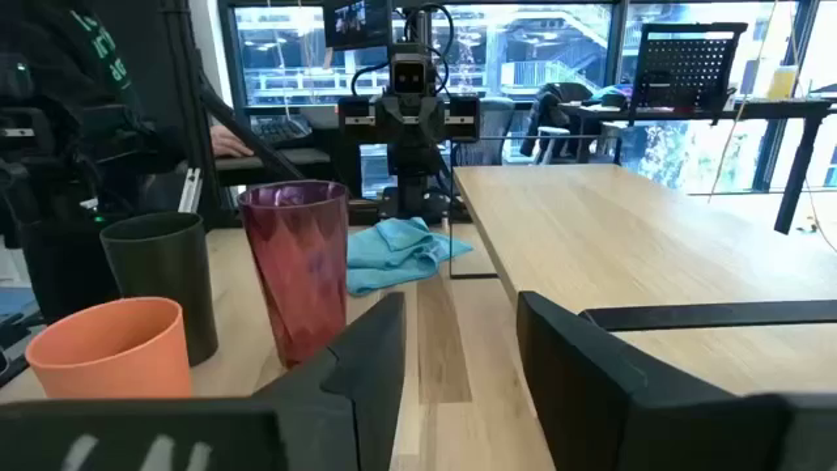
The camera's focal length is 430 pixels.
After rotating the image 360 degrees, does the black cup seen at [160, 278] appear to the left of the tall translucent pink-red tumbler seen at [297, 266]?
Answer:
Yes
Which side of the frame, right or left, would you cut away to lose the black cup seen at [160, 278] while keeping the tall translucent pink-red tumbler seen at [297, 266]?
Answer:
Left
